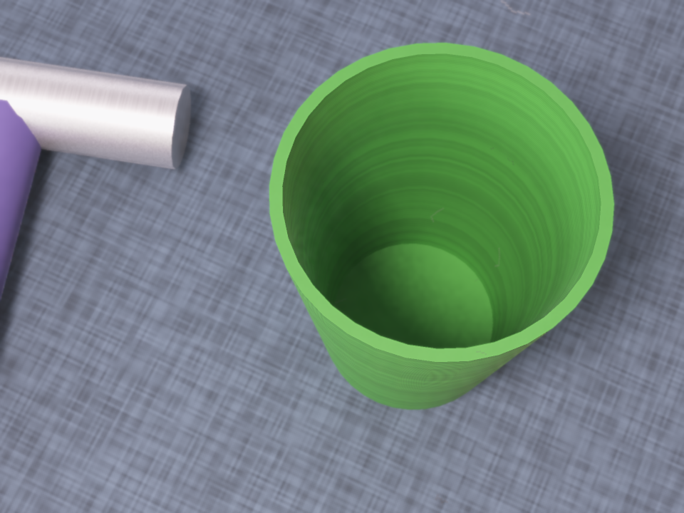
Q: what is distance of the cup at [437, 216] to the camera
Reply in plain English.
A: The camera is 35.7 cm from the cup at [437, 216].
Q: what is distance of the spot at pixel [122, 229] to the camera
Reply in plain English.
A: The camera is 38.0 cm from the spot at pixel [122, 229].
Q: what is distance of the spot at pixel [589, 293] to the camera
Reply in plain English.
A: The camera is 37.4 cm from the spot at pixel [589, 293].
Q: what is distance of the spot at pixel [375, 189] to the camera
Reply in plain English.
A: The camera is 33.8 cm from the spot at pixel [375, 189].
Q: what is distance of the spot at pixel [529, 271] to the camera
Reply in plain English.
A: The camera is 32.8 cm from the spot at pixel [529, 271].
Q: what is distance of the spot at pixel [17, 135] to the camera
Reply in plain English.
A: The camera is 36.5 cm from the spot at pixel [17, 135].
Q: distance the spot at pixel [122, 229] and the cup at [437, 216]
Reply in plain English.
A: Around 10.1 cm, point to point.
